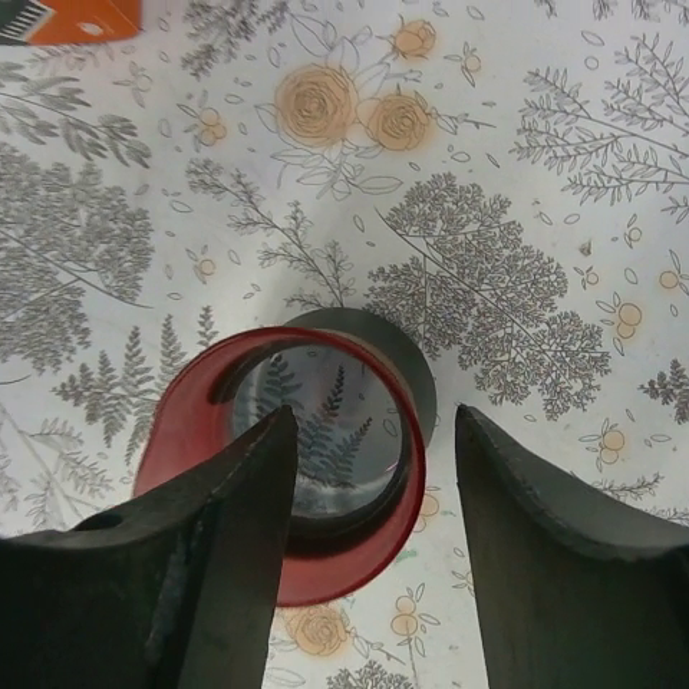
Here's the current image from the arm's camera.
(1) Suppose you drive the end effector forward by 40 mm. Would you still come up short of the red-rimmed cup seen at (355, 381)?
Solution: Yes.
